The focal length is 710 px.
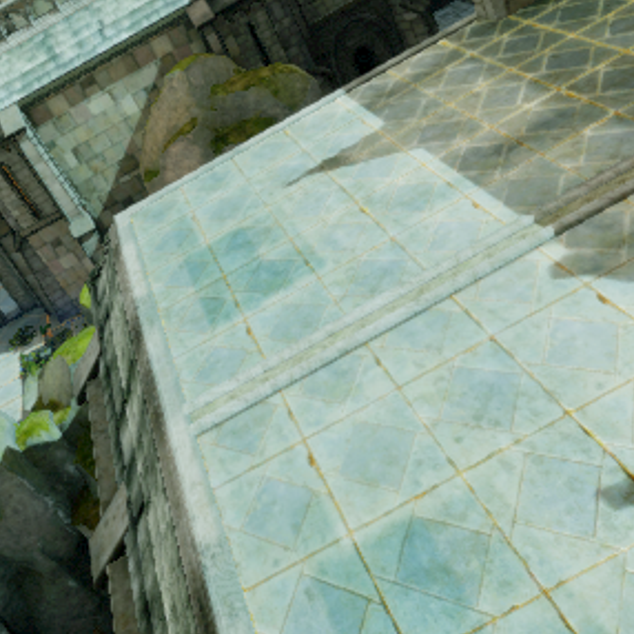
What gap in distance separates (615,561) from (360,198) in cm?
517

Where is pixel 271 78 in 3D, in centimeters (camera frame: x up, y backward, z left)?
(707, -2025, 132)

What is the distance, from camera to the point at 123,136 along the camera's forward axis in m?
22.7

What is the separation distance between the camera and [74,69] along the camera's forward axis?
20537mm

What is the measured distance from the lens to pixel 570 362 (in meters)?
6.63

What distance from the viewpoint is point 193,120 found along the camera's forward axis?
2033 centimetres

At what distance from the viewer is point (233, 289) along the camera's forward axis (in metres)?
8.99

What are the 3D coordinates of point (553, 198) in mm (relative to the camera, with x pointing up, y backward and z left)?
(1341, -8106, -2467)

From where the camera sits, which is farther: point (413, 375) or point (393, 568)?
point (413, 375)

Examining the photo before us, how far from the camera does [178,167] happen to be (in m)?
20.9

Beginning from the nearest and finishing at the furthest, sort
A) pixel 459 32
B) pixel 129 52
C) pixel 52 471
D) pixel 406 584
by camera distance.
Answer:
pixel 406 584 < pixel 459 32 < pixel 52 471 < pixel 129 52

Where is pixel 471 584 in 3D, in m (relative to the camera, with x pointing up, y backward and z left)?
(-1.79, -5.66, -1.00)

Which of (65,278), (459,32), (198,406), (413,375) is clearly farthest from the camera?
(65,278)

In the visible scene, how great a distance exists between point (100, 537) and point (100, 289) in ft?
14.9

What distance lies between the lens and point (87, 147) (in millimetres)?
22474

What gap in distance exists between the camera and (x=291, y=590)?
6.04 metres

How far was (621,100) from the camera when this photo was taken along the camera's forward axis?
8864 millimetres

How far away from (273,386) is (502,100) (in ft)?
17.0

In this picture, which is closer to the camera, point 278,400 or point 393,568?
point 393,568

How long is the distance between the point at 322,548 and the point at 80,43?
63.1ft

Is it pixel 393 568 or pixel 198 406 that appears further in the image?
pixel 198 406

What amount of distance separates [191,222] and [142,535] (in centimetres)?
440

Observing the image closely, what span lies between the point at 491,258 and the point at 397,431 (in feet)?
7.15
